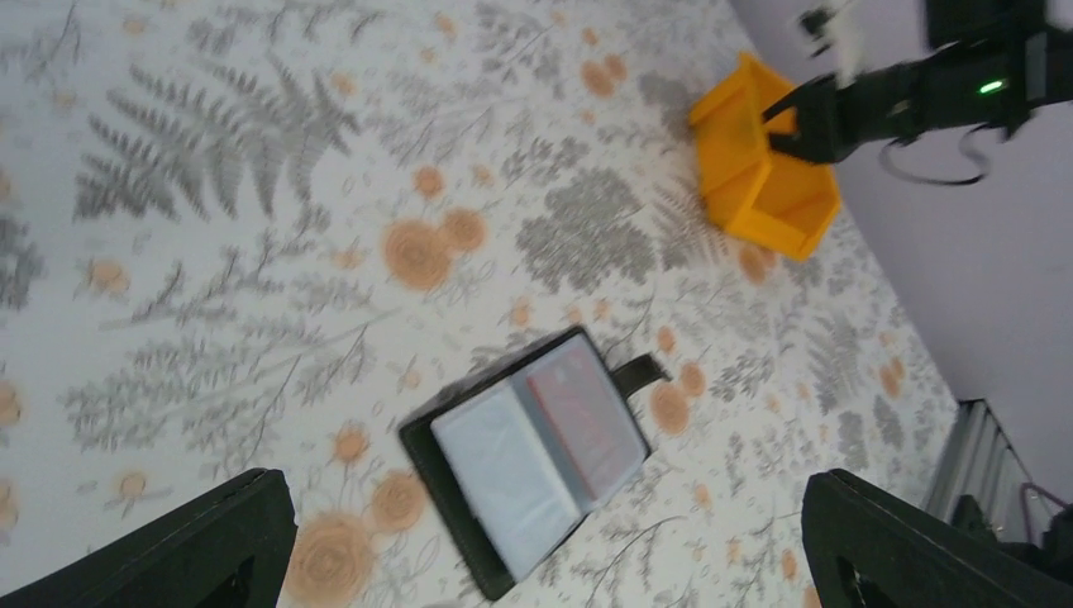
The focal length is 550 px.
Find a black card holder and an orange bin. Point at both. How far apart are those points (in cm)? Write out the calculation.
Black card holder: pixel (642, 370), depth ≈ 39.6 cm
Orange bin: pixel (791, 199), depth ≈ 57.2 cm
Offset in the image plane ≈ 24.7 cm
Depth offset = 57.2 - 39.6 = 17.6 cm
Total distance = √(offset in the image plane² + depth offset²) = √(24.7² + 17.6²) = 30.3 cm
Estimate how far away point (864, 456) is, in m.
0.553
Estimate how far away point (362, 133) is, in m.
0.344
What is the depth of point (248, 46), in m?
0.319
